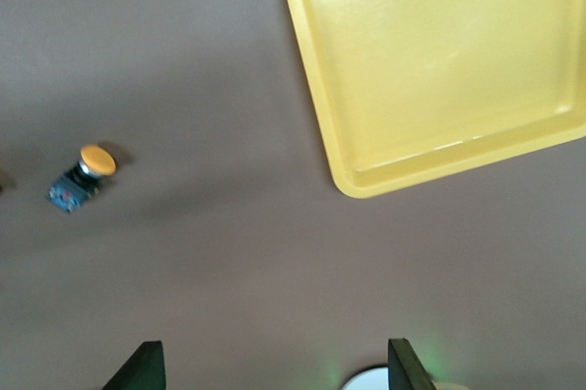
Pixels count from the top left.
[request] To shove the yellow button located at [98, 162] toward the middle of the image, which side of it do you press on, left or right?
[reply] left
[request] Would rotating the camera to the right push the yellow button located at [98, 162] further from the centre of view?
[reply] yes
